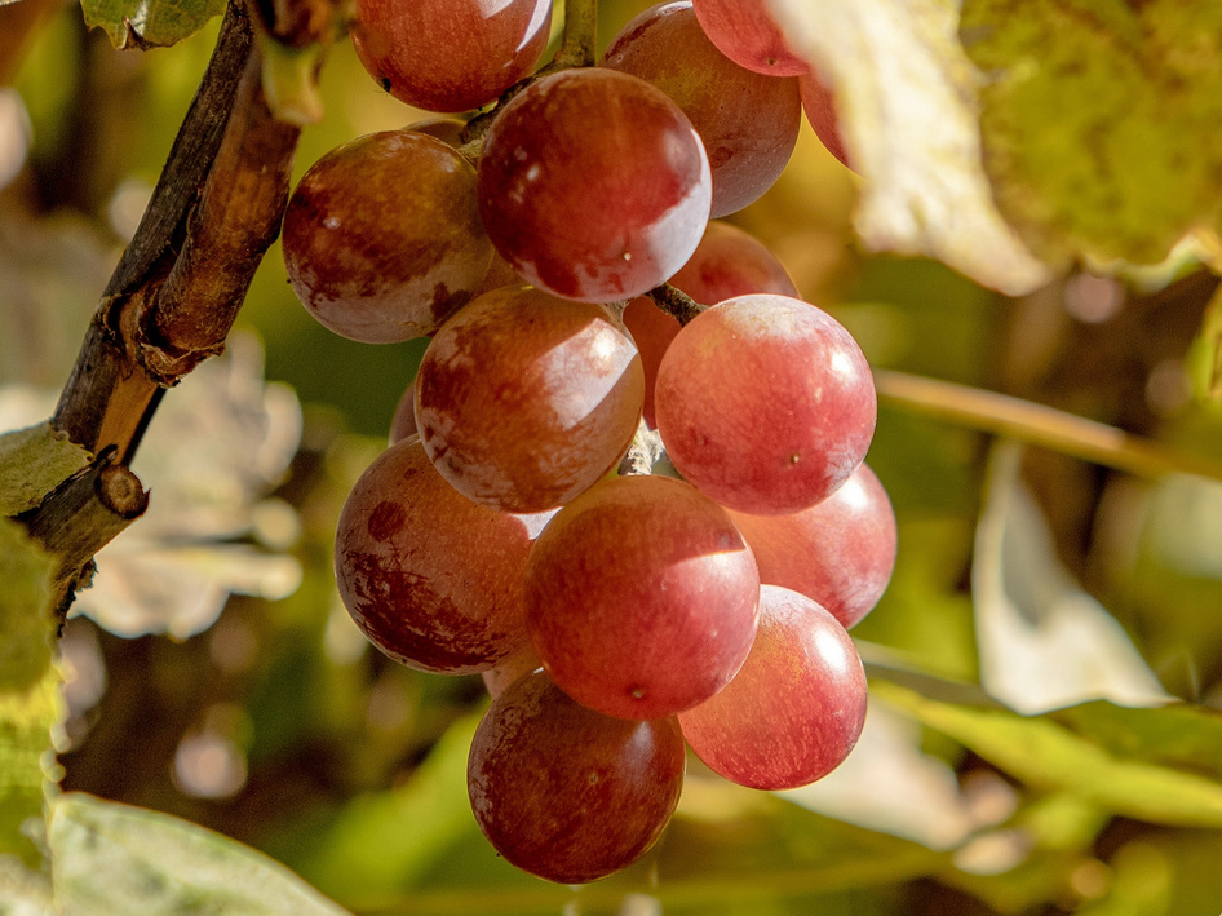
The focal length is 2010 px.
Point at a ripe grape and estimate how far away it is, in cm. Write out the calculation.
Location: (430, 567)
Endpoints: (367, 469), (495, 666)
Span in the image = √((495 - 367)² + (666 - 469)²) = 235 px
Real span ≈ 2.2 cm
Depth = focal length × real span / span in the image = 2010 × 2.2 / 235 = 18.8 cm
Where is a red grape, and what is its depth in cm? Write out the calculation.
Location: (593, 185)
Endpoints: (504, 109), (681, 264)
Span in the image = √((681 - 504)² + (264 - 109)²) = 235 px
Real span ≈ 1.9 cm
Depth = focal length × real span / span in the image = 2010 × 1.9 / 235 = 16.3 cm
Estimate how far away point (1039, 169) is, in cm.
15.3
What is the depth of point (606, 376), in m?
0.175
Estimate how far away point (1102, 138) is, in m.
0.155
